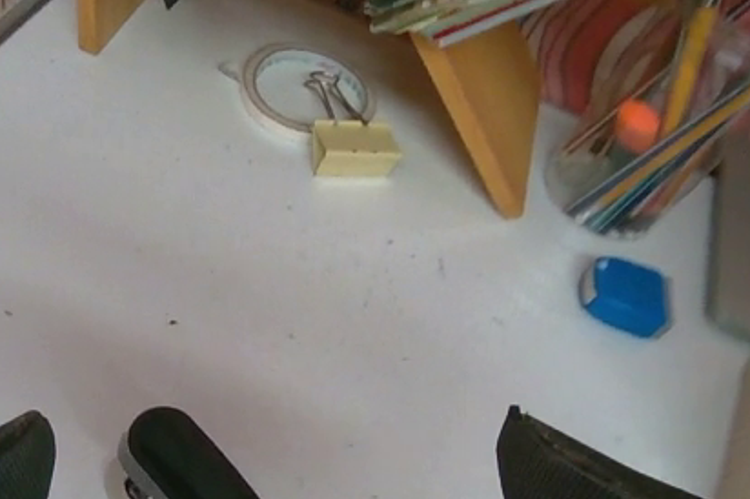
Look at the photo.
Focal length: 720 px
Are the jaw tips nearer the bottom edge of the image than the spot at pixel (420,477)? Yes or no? no
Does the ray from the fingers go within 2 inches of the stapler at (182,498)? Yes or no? no
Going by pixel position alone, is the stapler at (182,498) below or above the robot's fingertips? below
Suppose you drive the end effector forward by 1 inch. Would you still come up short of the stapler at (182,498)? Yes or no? yes
